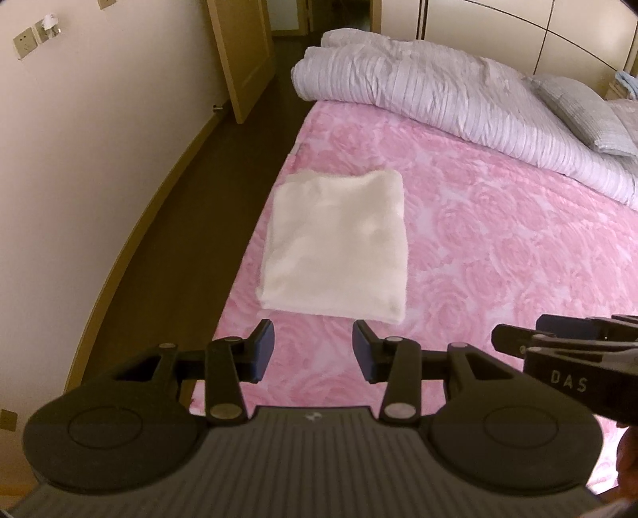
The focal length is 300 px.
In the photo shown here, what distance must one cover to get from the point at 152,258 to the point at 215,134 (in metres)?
0.76

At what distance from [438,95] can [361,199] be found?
388mm

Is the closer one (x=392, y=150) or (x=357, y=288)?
(x=357, y=288)

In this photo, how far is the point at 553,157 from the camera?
58.0 centimetres

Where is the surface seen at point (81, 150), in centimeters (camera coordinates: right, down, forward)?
(-72.6, -35.7, 69.9)

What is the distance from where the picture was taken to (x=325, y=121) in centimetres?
69.8

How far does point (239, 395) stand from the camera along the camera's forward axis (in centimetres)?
6.9

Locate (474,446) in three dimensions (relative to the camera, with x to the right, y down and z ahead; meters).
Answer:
(0.033, 0.037, 0.046)

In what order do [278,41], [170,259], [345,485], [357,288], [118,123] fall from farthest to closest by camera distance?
[278,41] → [170,259] → [118,123] → [357,288] → [345,485]

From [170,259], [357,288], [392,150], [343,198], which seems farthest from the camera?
[170,259]

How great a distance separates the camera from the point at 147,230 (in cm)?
116.6

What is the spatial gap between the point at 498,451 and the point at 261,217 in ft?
1.80

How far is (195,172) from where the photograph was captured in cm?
131.2

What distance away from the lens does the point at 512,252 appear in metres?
0.52

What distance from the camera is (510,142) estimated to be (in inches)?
23.93

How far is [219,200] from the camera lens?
122.5 cm

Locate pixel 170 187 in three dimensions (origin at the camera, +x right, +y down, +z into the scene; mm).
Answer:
(-646, -351, 1243)

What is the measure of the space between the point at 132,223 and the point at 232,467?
125.6 cm

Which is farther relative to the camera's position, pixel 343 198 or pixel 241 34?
pixel 241 34

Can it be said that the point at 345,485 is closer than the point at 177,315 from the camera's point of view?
Yes

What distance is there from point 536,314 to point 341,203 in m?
0.42

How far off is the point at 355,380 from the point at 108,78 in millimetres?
1099

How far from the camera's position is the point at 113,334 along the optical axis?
95.5 cm
